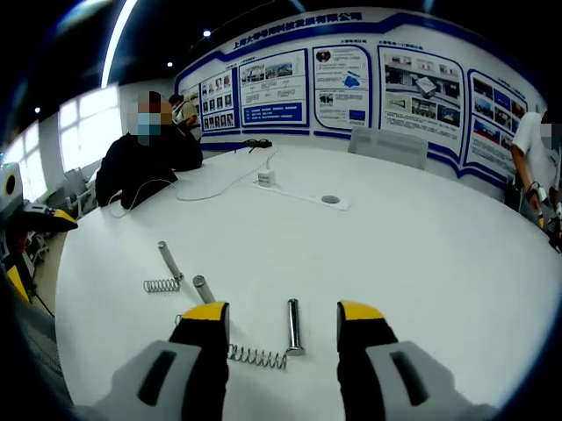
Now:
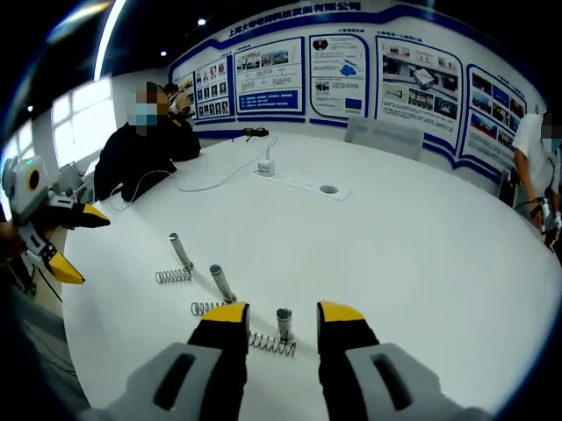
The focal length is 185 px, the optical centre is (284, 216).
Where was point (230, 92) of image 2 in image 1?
[235, 104]
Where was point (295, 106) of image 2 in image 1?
[299, 118]
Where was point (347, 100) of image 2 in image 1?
[350, 111]
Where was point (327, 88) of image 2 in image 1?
[331, 99]
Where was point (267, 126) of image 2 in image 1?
[271, 138]
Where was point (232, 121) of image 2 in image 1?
[237, 133]
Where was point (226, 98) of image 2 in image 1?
[232, 110]
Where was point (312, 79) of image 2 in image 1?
[315, 91]
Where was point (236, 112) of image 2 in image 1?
[241, 125]
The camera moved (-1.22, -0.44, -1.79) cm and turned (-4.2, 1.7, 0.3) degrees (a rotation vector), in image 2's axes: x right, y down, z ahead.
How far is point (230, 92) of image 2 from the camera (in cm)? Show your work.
Same point in image 1: (235, 104)
Lens distortion: too large to triangulate
Depth by eye ≈ 239.5 cm
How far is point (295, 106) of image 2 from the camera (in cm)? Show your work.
Same point in image 1: (299, 118)
Lens distortion: too large to triangulate
Depth by eye ≈ 203.3 cm
